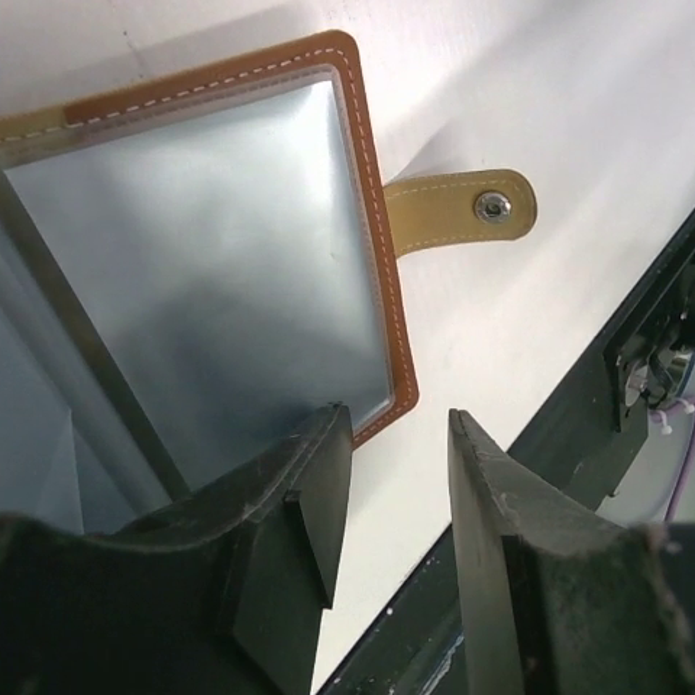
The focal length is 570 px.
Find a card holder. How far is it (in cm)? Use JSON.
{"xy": [193, 216], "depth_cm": 11.3}
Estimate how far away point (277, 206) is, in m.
0.12
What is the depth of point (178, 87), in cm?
10.5
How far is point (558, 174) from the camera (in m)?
0.22
